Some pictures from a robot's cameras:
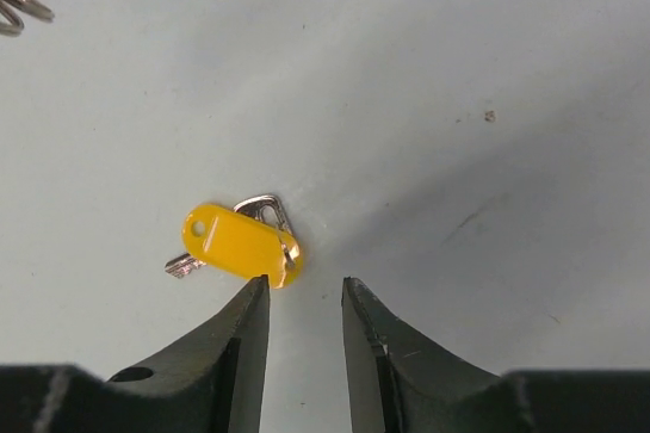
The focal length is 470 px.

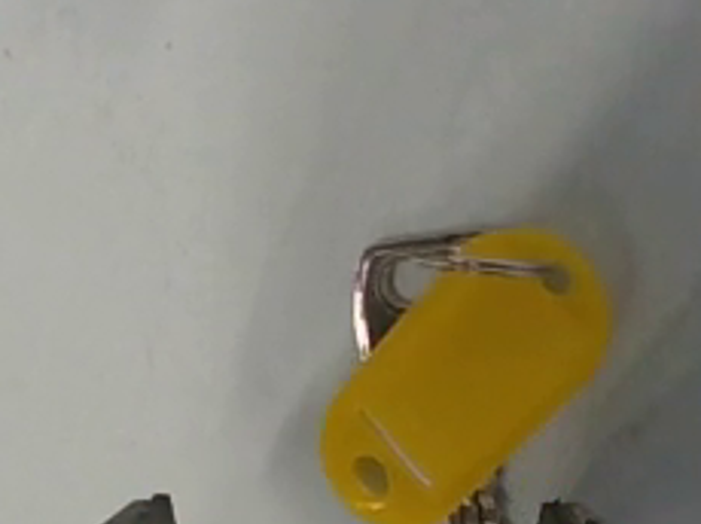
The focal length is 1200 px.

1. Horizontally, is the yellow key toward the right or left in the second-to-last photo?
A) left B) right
A
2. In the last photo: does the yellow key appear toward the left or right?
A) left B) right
B
